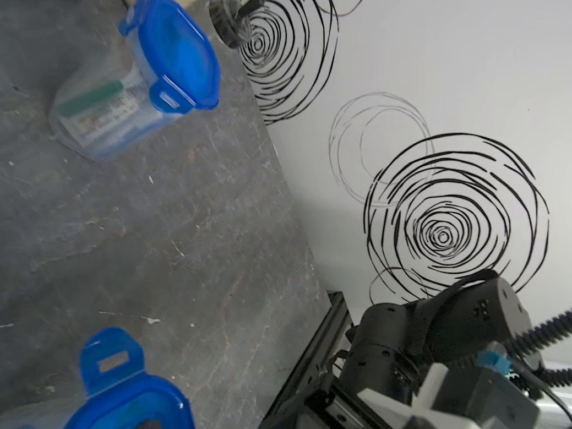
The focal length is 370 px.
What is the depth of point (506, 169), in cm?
62.5
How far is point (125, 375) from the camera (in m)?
0.182
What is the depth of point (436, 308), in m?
0.258
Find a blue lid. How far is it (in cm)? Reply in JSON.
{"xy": [176, 47], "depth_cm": 29.3}
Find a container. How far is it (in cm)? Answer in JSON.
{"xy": [154, 77], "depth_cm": 27.8}
